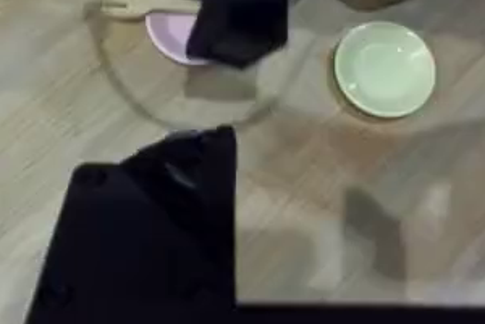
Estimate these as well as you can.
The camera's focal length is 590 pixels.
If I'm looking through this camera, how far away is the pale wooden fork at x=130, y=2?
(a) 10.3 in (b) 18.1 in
(b)
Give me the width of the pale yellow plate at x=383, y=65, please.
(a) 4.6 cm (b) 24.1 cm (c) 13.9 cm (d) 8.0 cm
(d)
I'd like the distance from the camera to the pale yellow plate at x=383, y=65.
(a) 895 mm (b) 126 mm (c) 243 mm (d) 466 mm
(d)
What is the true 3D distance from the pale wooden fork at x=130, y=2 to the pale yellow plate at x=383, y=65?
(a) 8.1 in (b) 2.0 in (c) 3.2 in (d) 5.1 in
(a)
